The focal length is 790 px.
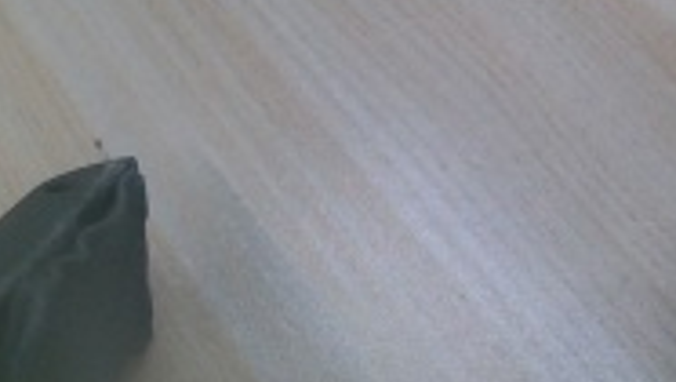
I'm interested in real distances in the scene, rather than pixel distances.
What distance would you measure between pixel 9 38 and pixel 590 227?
9.5 cm

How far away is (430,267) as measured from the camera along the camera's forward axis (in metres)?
0.11

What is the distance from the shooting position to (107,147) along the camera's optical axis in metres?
0.12

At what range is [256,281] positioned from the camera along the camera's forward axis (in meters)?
0.11

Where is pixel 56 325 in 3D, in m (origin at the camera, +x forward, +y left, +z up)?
(0.069, 0.024, -0.011)

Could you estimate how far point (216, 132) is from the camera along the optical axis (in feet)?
0.39

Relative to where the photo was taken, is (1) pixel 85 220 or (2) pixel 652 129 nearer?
(1) pixel 85 220

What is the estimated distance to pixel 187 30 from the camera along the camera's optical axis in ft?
0.42

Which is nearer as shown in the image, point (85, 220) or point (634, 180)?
point (85, 220)

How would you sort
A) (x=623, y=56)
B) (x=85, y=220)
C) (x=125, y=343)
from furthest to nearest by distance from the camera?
(x=623, y=56) > (x=125, y=343) > (x=85, y=220)

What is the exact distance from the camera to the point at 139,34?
0.13 m

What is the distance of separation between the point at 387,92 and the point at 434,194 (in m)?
0.02

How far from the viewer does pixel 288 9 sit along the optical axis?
128 millimetres

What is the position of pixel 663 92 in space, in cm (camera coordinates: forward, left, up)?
(11.7, -4.9, 1.5)

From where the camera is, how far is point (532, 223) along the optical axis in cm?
10.9

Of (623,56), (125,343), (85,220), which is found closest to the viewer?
(85,220)

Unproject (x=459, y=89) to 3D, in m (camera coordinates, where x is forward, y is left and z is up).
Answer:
(0.119, -0.019, 0.016)

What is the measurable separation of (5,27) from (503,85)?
8.0 centimetres

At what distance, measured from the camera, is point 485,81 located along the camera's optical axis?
0.392ft

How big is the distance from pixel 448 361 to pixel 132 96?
0.06 m

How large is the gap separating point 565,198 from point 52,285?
0.07 meters

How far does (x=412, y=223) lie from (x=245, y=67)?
3.7cm

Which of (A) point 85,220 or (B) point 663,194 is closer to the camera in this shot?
(A) point 85,220
